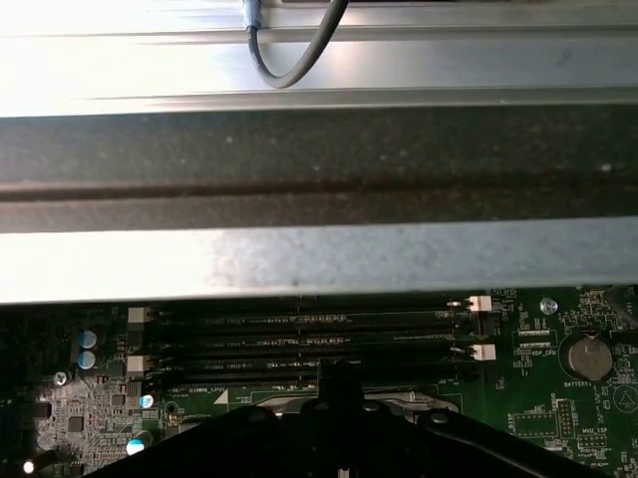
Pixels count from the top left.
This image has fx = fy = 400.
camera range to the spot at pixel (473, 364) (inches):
7.0
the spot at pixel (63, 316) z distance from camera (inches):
7.3
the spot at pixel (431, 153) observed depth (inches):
1.5
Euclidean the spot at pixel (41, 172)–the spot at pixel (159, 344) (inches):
6.1
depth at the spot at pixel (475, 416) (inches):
7.2
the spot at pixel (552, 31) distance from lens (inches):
9.2
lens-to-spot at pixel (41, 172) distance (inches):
1.5
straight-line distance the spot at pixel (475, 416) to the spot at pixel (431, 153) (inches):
7.1
